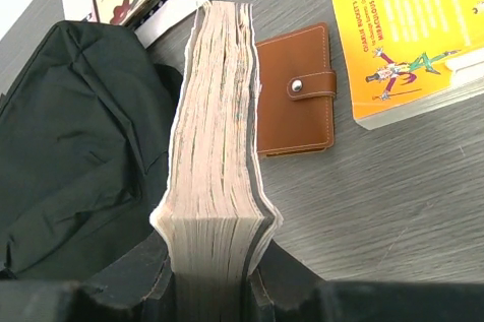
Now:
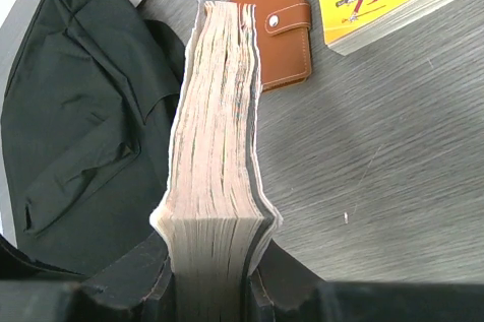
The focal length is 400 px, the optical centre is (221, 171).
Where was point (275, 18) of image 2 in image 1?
[298, 83]
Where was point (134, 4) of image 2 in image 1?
[144, 45]
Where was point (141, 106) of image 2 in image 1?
[144, 154]
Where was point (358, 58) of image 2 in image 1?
[384, 135]
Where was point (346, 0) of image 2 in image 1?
[377, 76]
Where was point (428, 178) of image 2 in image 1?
[455, 270]
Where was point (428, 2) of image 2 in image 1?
[465, 91]
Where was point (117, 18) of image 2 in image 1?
[128, 60]
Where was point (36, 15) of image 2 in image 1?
[41, 47]
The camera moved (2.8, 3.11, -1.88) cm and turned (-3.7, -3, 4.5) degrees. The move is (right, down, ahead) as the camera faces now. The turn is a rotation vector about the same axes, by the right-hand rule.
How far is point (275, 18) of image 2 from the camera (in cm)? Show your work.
Same point in image 1: (298, 83)
Lens distortion: small
Without the rotation = (298, 83) rotated by (3.7, 3, -4.5) degrees = (313, 48)
Shift in x = 313 - 275 = 38 px
Pixels from centre = 313 - 221 = 92 px
Depth = (focal length * move right - pixels from centre * move ahead) / shift = (400 * 2.8 - 92 * (-1.88)) / 38 = (1120 - (-172.96)) / 38 = 1292.96 / 38 = 34.0 cm
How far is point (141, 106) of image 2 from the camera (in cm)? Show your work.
Same point in image 1: (144, 154)
Lens distortion: small
Without the rotation = (144, 154) rotated by (3.7, 3, -4.5) degrees = (163, 134)
Shift in y = 134 - 106 = 28 px
Pixels from centre = 134 - 171 = -37 px
Depth = (focal length * move down - pixels from centre * move ahead) / shift = (400 * 3.11 - (-37) * (-1.88)) / 28 = (1244 - 69.56) / 28 = 1174.44 / 28 = 41.9 cm
